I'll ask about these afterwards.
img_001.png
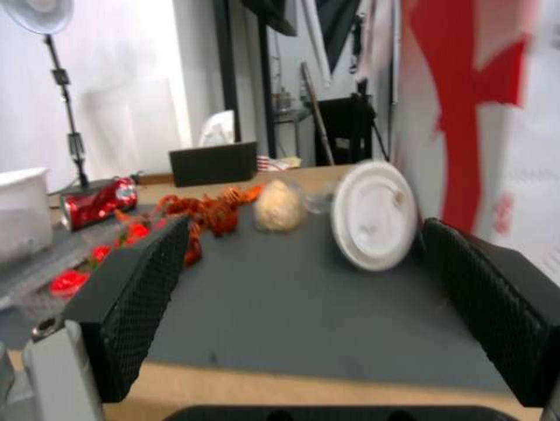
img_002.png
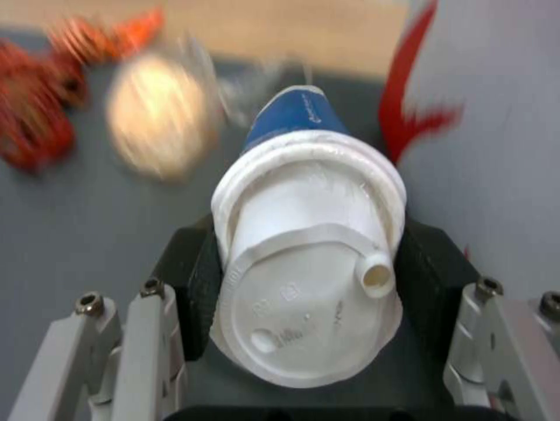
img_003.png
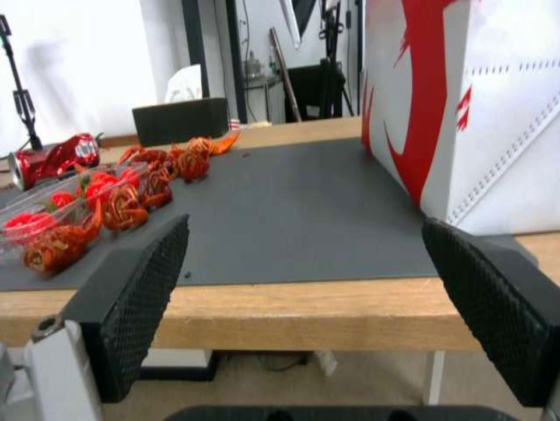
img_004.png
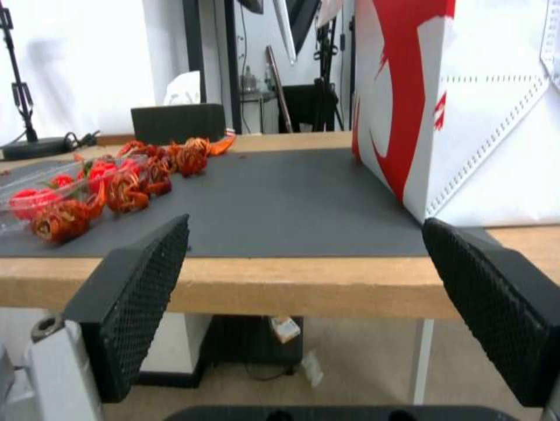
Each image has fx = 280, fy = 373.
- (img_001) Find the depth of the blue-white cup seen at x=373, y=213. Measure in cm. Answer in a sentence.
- It's 29.7 cm away.
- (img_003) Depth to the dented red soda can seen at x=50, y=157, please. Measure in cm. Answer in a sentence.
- I'd estimate 52.5 cm.
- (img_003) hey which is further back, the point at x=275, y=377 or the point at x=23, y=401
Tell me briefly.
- The point at x=275, y=377.
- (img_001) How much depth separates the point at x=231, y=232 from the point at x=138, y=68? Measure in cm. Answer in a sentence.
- My estimate is 39.4 cm.
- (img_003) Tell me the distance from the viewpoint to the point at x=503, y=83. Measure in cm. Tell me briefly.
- Depth: 18.8 cm.
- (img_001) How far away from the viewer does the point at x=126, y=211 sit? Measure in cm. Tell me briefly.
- Depth: 64.0 cm.
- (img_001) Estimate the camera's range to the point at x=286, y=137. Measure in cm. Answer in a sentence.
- I'd estimate 184.5 cm.
